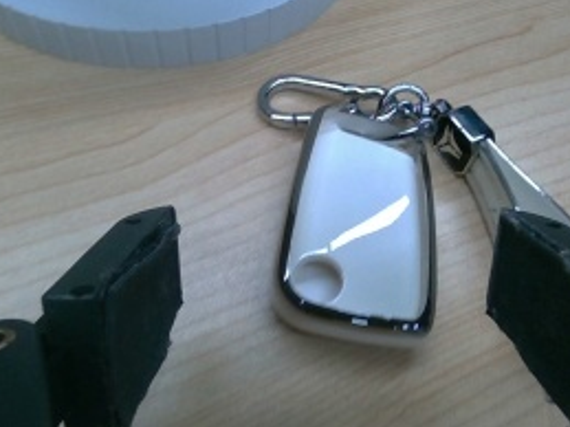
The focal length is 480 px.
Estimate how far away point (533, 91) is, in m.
0.17
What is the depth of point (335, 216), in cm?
12.6
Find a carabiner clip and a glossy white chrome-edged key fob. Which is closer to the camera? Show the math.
Carabiner clip: at (353, 93), depth: about 15.9 cm
Glossy white chrome-edged key fob: at (357, 269), depth: about 11.9 cm
Comparison: 11.9 < 15.9
Closer to the camera: glossy white chrome-edged key fob
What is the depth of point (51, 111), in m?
0.15
